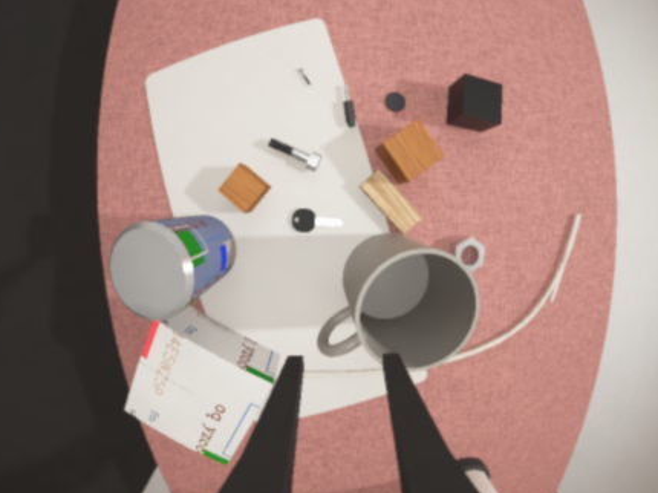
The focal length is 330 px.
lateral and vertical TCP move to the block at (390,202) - 0.047 metres to the right, then 0.019 metres up
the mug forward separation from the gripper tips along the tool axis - 0.173 metres
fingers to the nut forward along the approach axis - 0.188 metres
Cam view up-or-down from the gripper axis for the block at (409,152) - up
